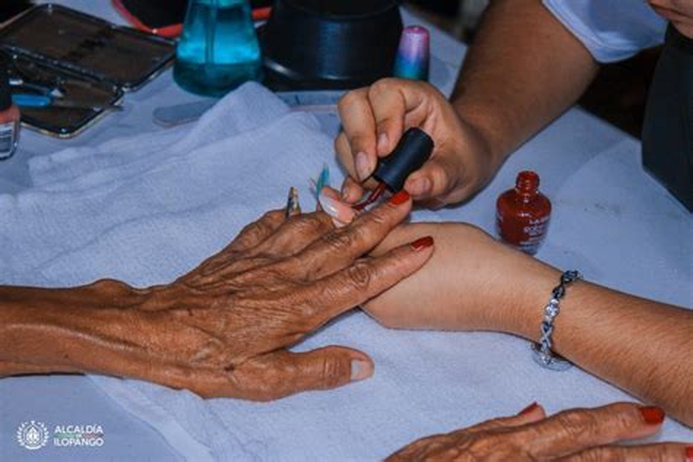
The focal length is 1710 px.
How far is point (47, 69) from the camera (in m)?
1.101
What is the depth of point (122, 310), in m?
0.901
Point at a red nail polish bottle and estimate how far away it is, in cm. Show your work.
Position in the image: (524, 214)
Opposite edges: (522, 250), (525, 171)
Size in the image = sqrt((525 - 522)^2 + (250 - 171)^2) = 79 px
True size ≈ 4.5 cm
Depth = focal length * true size / size in the image = 1710 * 4.5 / 79 = 97.4 cm
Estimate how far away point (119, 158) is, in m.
1.041
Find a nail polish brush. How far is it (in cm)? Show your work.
Position in the image: (399, 164)
Opposite edges: (360, 209), (426, 133)
Size in the image = sqrt((426 - 360)^2 + (209 - 133)^2) = 101 px
True size ≈ 5.6 cm
Depth = focal length * true size / size in the image = 1710 * 5.6 / 101 = 94.8 cm
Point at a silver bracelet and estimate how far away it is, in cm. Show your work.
Position in the image: (548, 326)
Opposite edges: (546, 367), (566, 271)
Size in the image = sqrt((566 - 546)^2 + (367 - 271)^2) = 98 px
True size ≈ 5.3 cm
Depth = focal length * true size / size in the image = 1710 * 5.3 / 98 = 92.5 cm
